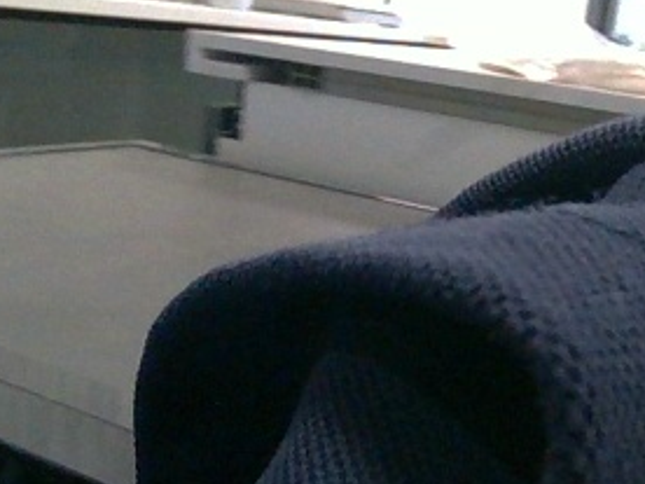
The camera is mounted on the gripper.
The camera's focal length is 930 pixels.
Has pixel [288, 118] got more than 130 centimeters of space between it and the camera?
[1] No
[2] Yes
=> [1]
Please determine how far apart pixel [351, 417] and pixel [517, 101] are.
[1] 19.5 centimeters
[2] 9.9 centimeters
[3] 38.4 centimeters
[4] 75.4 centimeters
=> [4]
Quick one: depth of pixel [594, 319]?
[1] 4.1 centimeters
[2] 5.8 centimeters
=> [2]
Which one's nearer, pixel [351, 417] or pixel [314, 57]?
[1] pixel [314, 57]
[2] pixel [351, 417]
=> [2]
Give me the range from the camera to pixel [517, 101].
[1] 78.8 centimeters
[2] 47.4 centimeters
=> [1]
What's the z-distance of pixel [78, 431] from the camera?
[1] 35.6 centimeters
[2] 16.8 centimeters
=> [1]
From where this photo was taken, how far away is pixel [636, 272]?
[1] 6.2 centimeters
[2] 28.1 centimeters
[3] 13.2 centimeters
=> [1]
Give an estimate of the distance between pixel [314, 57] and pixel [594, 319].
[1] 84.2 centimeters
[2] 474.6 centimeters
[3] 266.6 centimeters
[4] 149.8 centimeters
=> [1]
